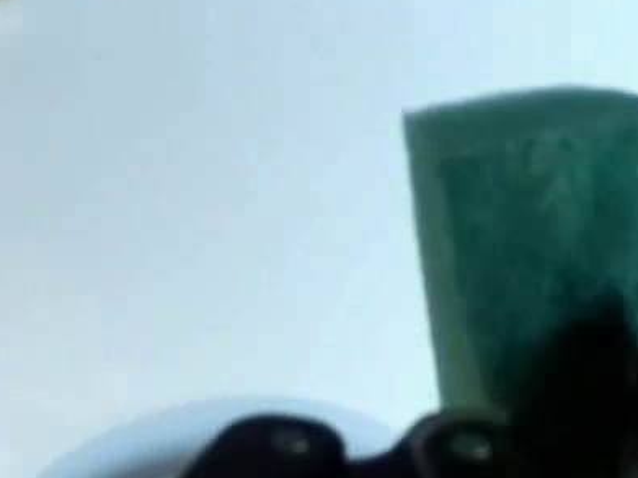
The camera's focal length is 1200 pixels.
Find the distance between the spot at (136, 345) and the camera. 310 mm
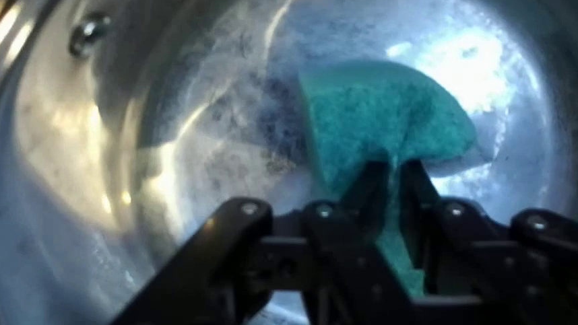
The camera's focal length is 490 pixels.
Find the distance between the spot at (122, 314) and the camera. 92 mm
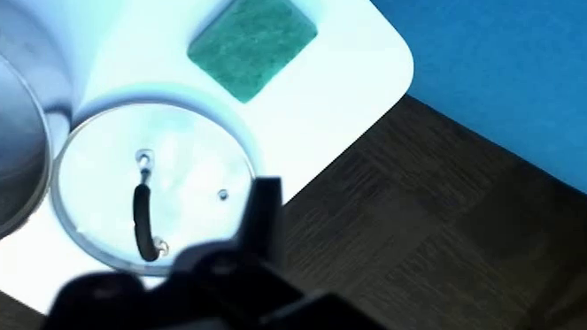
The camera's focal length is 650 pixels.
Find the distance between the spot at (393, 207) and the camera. 1301 mm
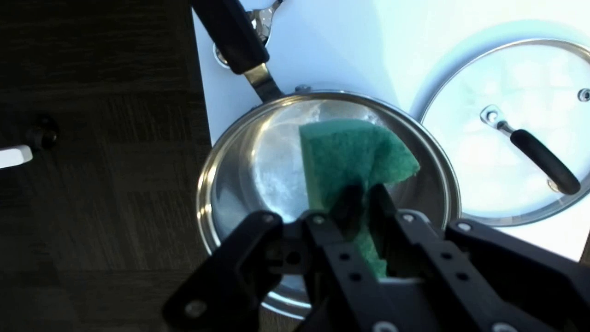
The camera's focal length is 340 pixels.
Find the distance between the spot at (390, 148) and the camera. 166 mm
